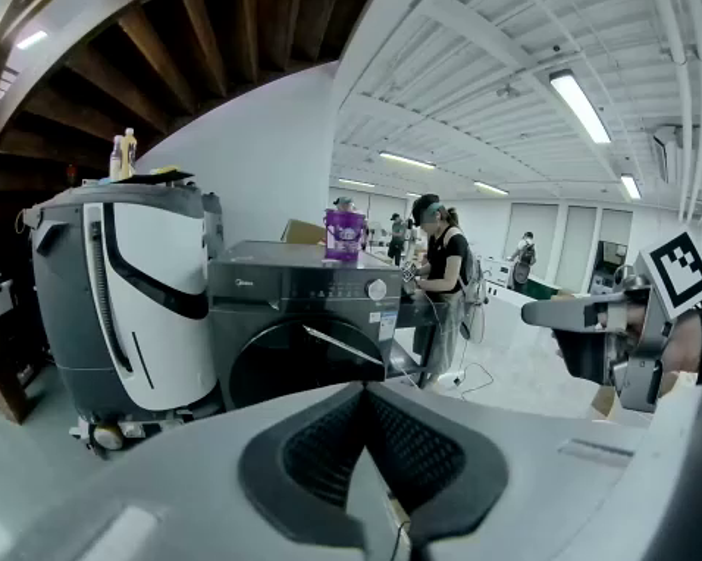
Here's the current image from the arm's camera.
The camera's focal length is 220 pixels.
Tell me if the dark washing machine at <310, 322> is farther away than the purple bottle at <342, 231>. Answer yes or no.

no

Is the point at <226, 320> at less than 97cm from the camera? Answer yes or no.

yes

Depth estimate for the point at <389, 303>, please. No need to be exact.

72cm

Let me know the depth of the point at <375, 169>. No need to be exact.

508cm

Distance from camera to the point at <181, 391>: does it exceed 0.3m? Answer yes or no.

yes

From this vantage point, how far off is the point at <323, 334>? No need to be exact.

62cm

